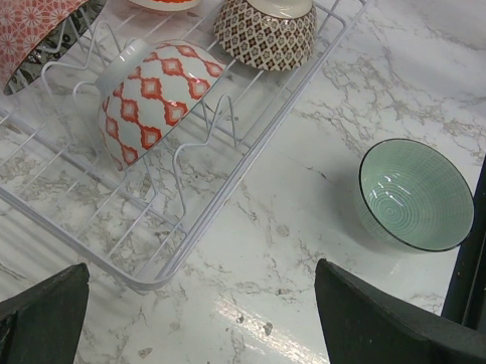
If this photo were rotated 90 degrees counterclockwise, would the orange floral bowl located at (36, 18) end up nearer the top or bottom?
bottom

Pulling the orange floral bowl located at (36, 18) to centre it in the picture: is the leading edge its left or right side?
right

